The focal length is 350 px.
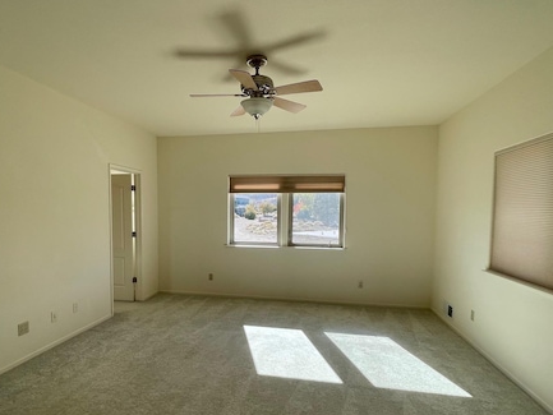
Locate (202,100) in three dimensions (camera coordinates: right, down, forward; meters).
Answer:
(-0.83, -1.15, 3.81)

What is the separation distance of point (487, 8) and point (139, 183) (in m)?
4.39

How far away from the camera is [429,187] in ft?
16.9

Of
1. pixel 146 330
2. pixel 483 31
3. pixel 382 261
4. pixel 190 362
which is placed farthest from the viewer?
pixel 382 261

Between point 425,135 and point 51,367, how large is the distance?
5.28m

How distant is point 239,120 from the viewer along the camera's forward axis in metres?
4.72

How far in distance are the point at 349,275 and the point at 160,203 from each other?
3230 mm

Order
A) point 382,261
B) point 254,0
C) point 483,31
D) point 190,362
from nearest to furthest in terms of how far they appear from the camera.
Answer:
point 254,0 < point 483,31 < point 190,362 < point 382,261

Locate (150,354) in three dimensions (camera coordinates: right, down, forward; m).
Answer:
(-1.24, 1.43, 3.16)

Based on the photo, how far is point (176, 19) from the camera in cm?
224

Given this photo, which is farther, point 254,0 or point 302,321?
point 302,321

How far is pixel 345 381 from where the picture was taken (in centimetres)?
281

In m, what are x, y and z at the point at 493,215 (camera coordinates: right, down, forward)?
(2.06, 0.09, 3.53)

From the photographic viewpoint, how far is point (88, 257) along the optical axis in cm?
388

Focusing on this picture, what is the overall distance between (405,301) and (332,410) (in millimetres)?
3148

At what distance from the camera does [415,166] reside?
5164 mm

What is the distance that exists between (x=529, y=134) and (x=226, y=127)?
3.46 meters

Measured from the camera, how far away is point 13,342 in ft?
9.24

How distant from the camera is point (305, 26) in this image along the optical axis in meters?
2.38

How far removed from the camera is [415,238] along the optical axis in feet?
16.9

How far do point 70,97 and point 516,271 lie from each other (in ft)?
15.2

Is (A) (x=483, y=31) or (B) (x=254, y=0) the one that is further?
(A) (x=483, y=31)

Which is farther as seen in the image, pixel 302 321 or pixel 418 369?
pixel 302 321
